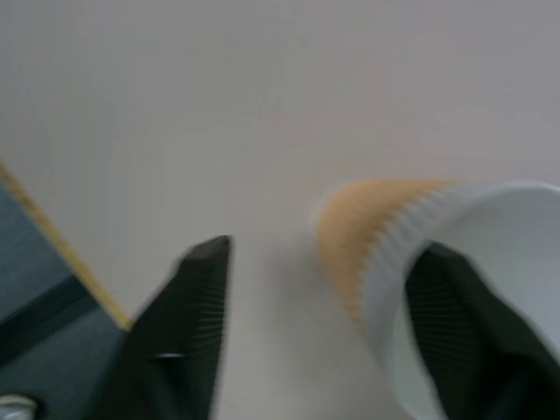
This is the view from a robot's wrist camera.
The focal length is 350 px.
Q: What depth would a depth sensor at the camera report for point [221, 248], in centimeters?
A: about 8.8 centimeters
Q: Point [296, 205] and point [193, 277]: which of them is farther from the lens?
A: point [296, 205]
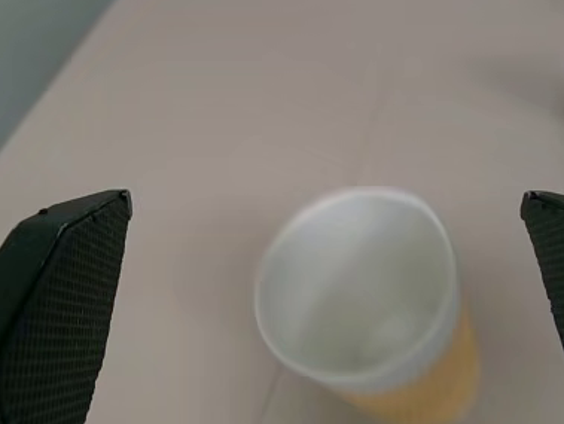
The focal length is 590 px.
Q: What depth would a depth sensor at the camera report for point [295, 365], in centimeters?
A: about 19.4 centimeters
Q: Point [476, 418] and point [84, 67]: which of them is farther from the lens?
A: point [84, 67]
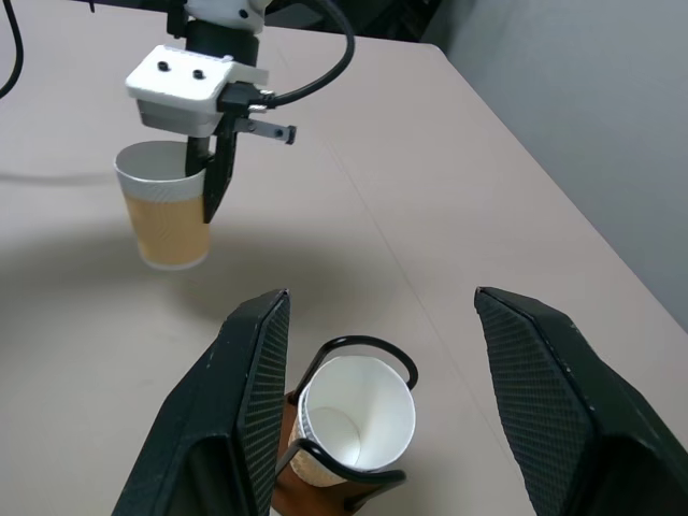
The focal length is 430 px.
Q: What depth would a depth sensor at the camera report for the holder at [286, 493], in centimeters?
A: about 31.0 centimeters
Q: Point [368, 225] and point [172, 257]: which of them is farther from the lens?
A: point [368, 225]
